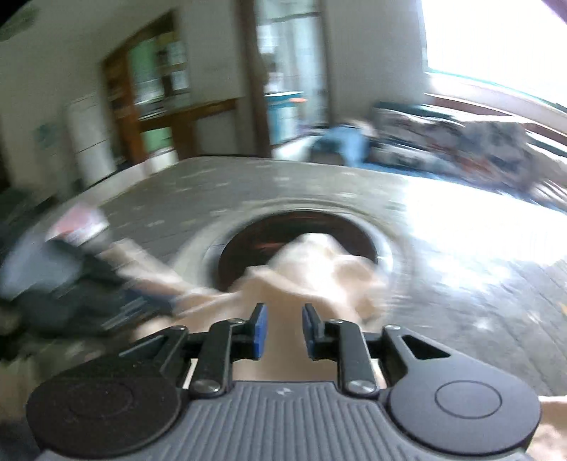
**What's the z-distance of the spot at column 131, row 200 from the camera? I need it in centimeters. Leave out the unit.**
59.8

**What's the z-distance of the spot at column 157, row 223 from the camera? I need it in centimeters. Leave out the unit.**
46.4

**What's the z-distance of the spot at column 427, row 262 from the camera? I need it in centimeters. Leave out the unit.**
28.9

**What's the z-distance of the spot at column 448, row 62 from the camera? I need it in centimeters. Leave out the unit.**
122.9

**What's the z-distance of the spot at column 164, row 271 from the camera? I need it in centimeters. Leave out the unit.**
34.4

